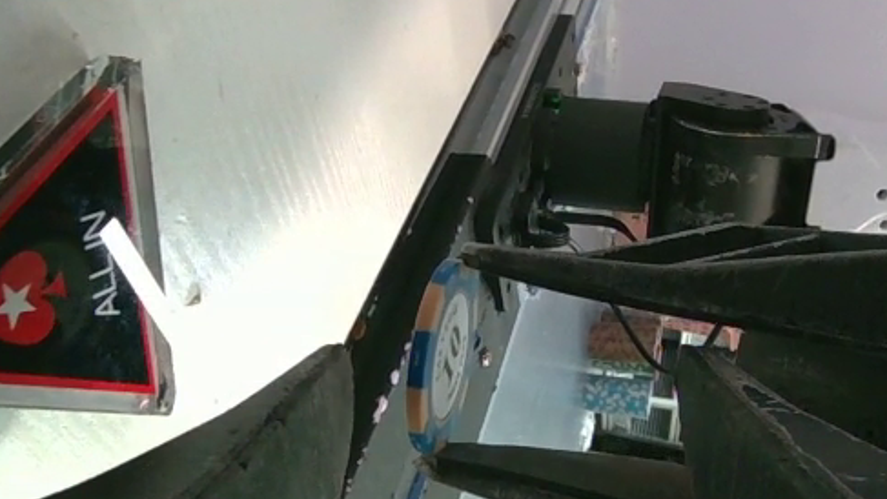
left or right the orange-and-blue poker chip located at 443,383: left
